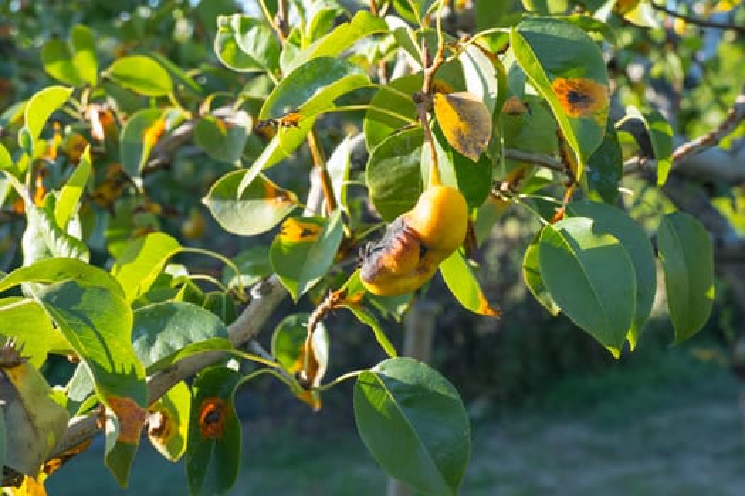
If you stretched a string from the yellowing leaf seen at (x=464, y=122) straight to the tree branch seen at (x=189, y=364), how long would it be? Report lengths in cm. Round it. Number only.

18

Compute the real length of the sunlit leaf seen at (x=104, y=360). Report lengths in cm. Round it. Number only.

8

